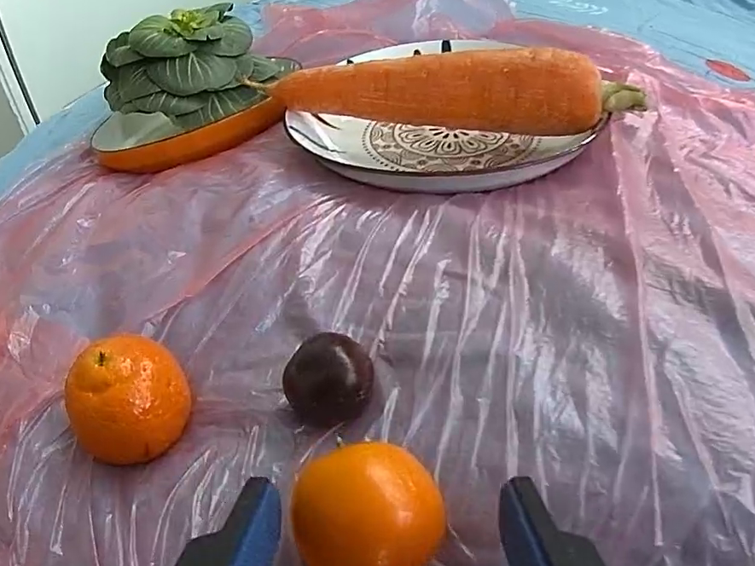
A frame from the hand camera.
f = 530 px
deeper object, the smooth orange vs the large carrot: the large carrot
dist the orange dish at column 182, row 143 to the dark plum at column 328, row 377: 23 centimeters
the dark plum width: 3 centimeters
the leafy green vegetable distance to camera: 30 centimeters
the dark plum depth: 15 centimeters
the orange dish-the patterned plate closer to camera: the patterned plate
